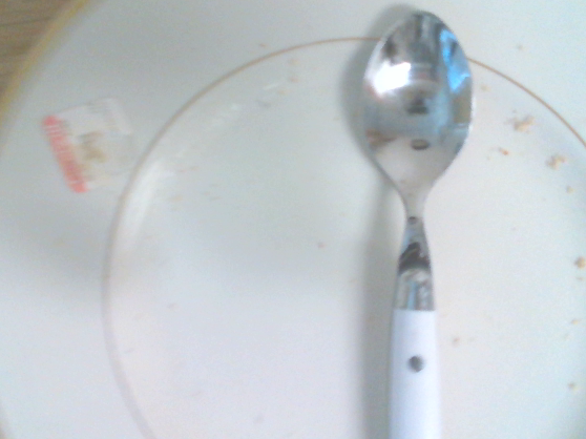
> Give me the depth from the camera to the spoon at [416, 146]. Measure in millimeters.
214 mm or so.
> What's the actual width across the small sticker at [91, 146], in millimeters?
Something like 27 mm.
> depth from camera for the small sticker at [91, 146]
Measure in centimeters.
22 cm from the camera.
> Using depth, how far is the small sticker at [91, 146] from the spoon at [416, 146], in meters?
Straight line: 0.11 m.
